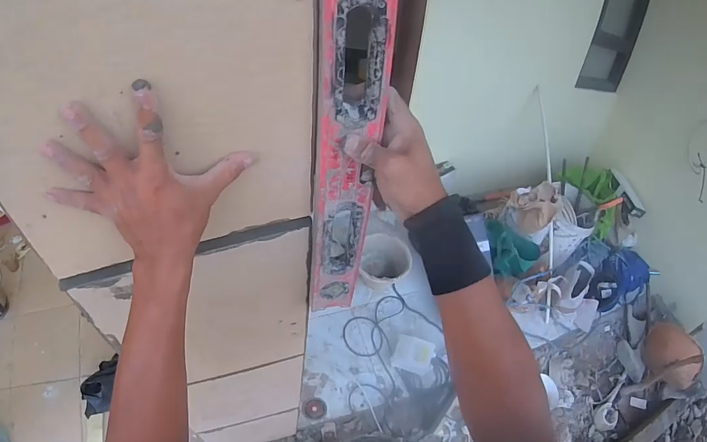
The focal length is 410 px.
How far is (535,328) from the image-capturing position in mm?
1847

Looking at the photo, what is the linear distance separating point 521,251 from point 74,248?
184.0 cm

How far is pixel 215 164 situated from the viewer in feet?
1.202

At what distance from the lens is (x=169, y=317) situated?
0.326 m

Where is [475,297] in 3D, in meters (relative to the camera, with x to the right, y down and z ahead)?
(0.121, 0.070, 0.384)

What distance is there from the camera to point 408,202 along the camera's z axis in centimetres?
39.3

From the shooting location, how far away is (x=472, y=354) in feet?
1.234

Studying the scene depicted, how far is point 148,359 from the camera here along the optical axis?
31.1 centimetres

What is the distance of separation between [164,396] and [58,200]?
0.213m

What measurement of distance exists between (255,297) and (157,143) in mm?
337

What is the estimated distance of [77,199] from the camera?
314 millimetres

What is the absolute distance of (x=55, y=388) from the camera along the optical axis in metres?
1.305

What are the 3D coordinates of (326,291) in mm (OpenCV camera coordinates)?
(-39, 102, 591)

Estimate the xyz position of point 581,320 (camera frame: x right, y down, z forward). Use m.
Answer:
(1.223, 0.450, 1.863)

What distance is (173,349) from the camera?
0.328 metres
